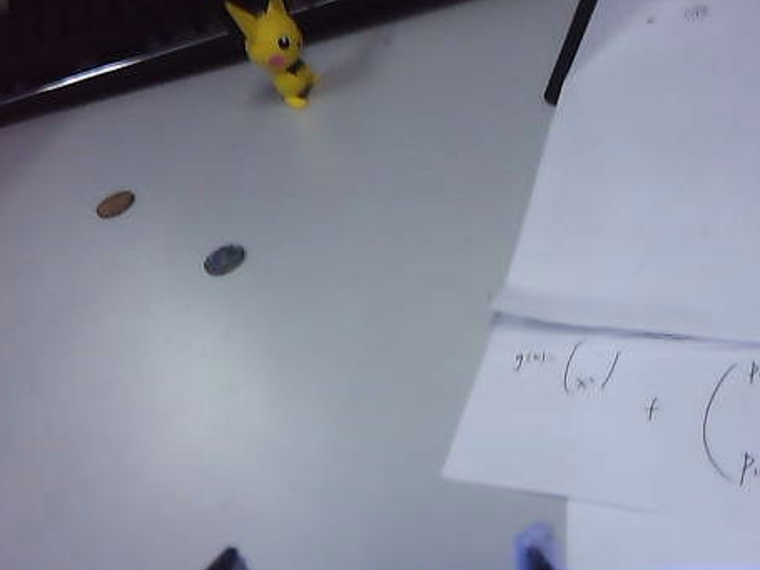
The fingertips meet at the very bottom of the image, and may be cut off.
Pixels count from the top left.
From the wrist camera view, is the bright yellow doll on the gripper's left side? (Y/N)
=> Y
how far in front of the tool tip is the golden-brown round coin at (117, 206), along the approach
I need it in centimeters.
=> 28.9 centimetres
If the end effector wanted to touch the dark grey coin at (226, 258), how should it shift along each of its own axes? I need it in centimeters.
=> Left by 9.8 centimetres / down by 9.5 centimetres / forward by 22.8 centimetres
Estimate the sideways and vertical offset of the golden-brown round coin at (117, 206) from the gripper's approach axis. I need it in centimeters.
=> Left by 17.3 centimetres / down by 10.2 centimetres
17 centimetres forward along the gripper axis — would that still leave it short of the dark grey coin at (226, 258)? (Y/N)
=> Y
